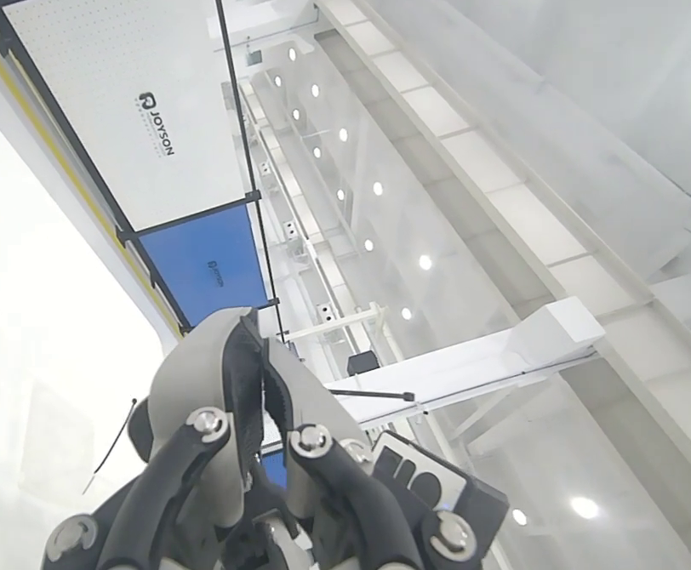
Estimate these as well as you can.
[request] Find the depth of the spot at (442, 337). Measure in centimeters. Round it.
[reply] 466 centimeters
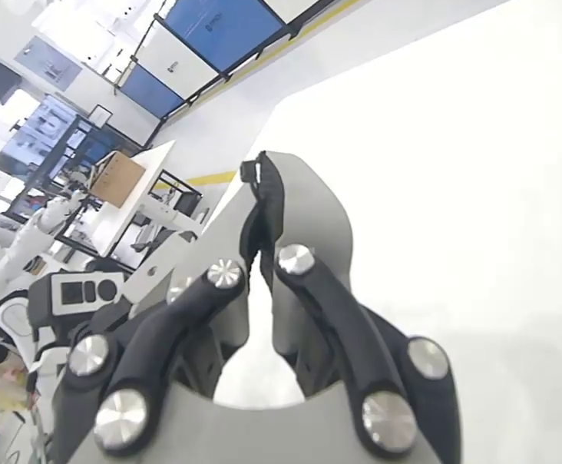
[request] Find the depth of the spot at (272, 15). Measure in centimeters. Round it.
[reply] 277 centimeters
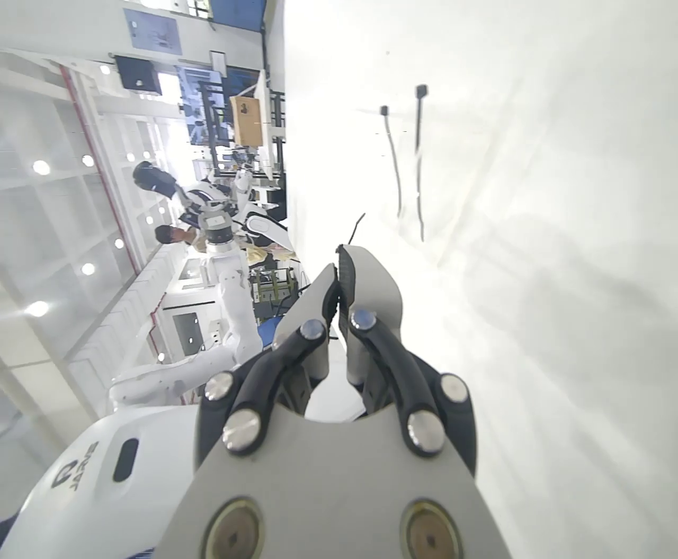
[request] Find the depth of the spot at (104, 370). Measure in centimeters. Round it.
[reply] 386 centimeters
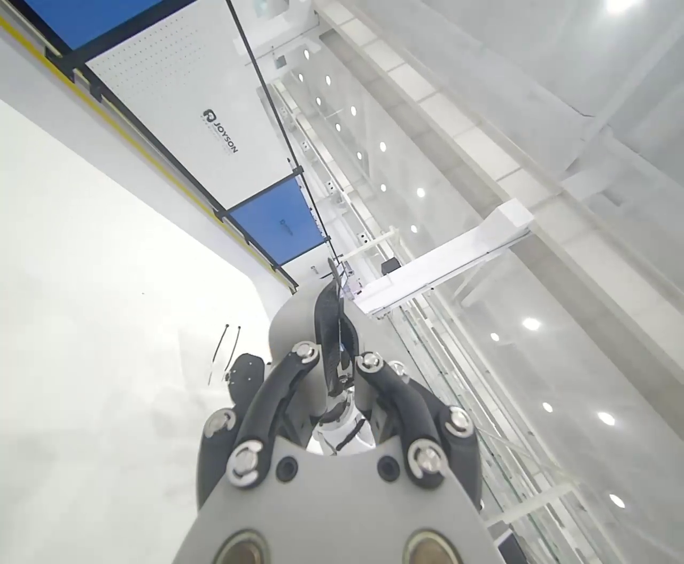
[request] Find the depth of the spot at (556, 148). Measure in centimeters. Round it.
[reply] 232 centimeters
